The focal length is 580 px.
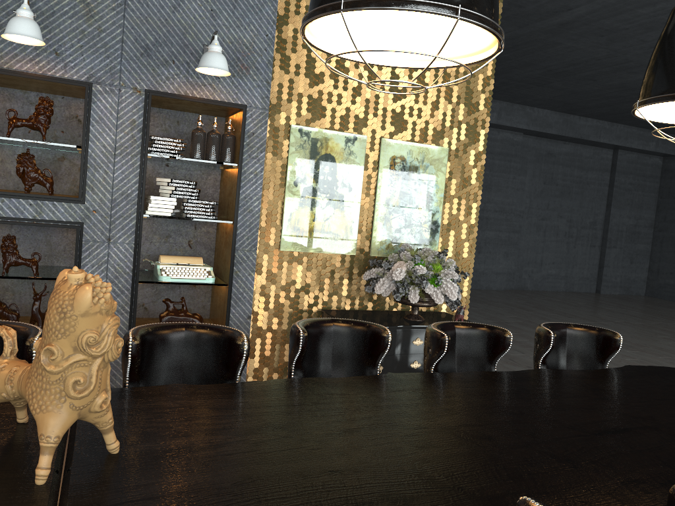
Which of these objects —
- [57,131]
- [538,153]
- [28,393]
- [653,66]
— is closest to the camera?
[28,393]

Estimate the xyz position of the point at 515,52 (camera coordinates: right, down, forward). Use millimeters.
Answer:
(2805, -3076, 9230)

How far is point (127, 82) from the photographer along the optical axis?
165 inches

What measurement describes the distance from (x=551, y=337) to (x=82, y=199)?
3234mm

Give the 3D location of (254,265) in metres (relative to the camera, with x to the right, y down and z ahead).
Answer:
(-0.66, 0.15, 4.69)

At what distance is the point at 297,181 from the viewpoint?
5.00 m

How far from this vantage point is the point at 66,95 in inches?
179

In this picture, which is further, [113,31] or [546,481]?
[113,31]

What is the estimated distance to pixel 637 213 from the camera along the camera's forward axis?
15.7 m

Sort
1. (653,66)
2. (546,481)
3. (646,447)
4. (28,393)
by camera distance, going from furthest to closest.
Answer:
1. (653,66)
2. (646,447)
3. (546,481)
4. (28,393)

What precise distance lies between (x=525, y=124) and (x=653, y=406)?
11.7 meters

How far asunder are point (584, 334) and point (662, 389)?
0.61 metres

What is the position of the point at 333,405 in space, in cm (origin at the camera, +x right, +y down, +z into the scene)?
(-2, 59, 216)

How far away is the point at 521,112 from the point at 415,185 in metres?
8.91

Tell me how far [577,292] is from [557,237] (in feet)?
5.25

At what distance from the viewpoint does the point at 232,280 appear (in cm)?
462

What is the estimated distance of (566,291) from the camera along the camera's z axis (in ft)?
50.0

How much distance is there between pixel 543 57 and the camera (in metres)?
9.37

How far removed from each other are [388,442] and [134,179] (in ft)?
10.3

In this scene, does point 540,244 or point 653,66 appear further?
point 540,244

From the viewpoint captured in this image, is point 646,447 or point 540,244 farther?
point 540,244

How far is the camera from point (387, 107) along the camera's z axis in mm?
5285

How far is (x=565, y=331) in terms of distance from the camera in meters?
3.39
